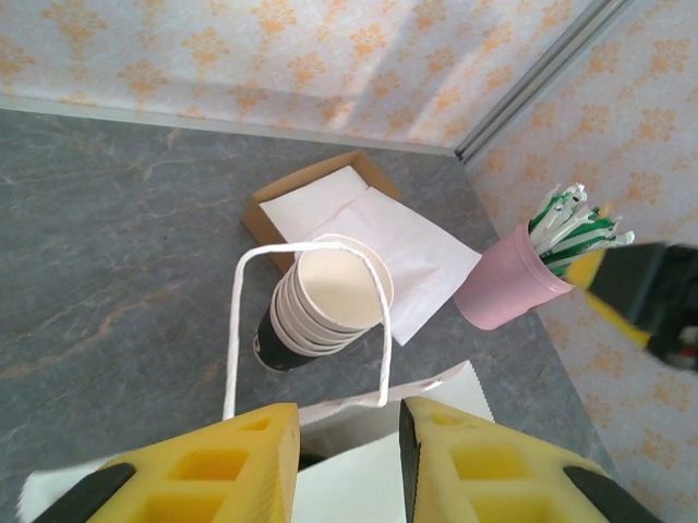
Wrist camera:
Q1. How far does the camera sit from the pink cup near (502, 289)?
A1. ~59.4 centimeters

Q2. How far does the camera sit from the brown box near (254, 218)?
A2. ~52.8 centimeters

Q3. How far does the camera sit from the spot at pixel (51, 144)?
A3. ~49.0 centimeters

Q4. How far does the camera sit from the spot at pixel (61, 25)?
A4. ~46.7 centimeters

